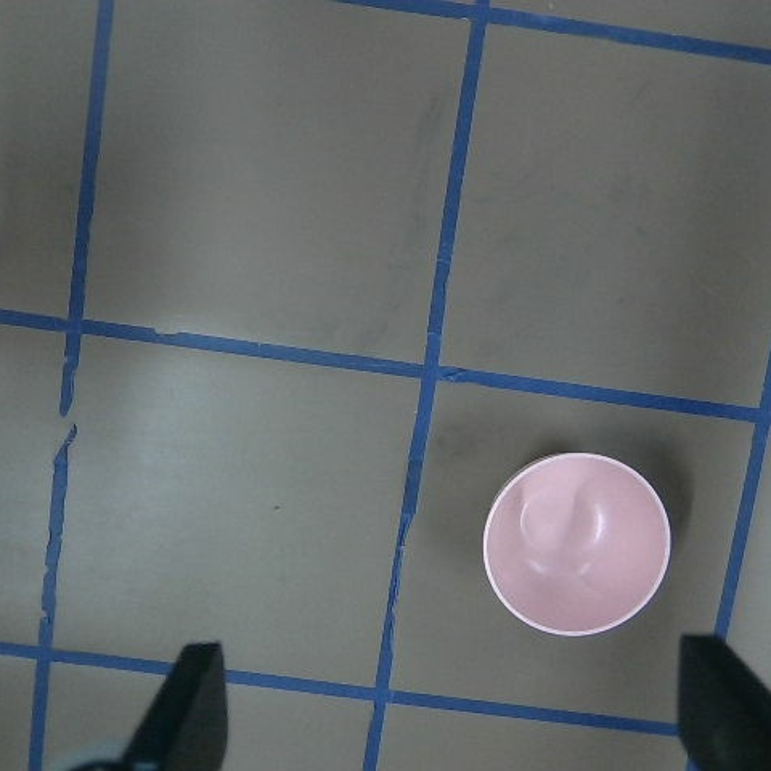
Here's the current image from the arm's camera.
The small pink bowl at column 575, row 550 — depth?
around 53 cm

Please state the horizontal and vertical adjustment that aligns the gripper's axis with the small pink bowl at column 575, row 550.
11 cm to the right, 9 cm down

